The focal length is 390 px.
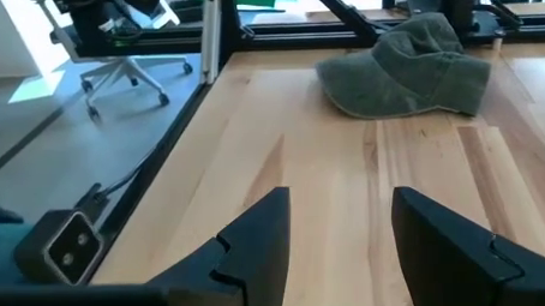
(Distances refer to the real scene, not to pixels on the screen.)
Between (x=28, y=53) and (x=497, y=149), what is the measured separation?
350.9cm

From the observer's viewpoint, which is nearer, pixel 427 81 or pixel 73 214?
pixel 73 214

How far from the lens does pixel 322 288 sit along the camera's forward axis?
0.946ft

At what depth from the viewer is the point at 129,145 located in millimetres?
2181

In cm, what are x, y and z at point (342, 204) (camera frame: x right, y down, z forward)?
(6.4, 4.6, 35.1)

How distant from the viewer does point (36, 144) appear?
2334mm

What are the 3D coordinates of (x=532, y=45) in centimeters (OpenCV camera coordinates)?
(39.3, -16.3, 54.6)

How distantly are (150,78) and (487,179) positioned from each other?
8.284 ft

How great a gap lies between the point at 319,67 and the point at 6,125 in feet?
8.85

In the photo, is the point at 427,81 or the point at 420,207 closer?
the point at 420,207

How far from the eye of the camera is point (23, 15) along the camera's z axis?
3.02 m

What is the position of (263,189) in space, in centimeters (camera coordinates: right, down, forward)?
(-0.8, 3.5, 38.4)

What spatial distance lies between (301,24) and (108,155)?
5.690 feet

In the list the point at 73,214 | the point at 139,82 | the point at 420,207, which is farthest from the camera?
the point at 139,82

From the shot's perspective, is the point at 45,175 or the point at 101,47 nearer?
the point at 101,47

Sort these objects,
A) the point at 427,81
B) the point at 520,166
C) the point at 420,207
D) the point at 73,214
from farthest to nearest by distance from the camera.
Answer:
1. the point at 427,81
2. the point at 520,166
3. the point at 73,214
4. the point at 420,207

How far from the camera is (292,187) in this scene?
37.8 centimetres

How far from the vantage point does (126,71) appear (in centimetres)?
275.7

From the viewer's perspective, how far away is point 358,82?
46.0 cm

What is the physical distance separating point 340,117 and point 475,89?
158 millimetres

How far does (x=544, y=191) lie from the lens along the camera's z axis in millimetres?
326

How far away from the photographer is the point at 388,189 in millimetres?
359

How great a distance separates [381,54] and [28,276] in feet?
1.35
